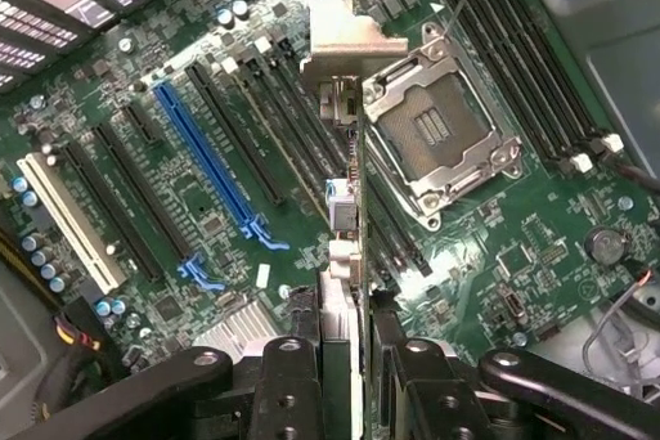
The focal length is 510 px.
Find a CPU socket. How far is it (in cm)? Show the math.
Position in the image: (439, 133)
Edges: (376, 162), (487, 90)
Apparent size = √((487 − 376)² + (162 − 90)²) = 132 px
Real size ≈ 7.6 cm
Distance = focal length × real size ÷ apparent size = 510 × 7.6 ÷ 132 = 29.4 cm
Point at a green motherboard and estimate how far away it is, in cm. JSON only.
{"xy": [511, 239], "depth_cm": 29.3}
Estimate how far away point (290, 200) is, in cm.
28.7
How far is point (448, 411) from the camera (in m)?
0.081
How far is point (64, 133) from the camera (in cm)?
28.1
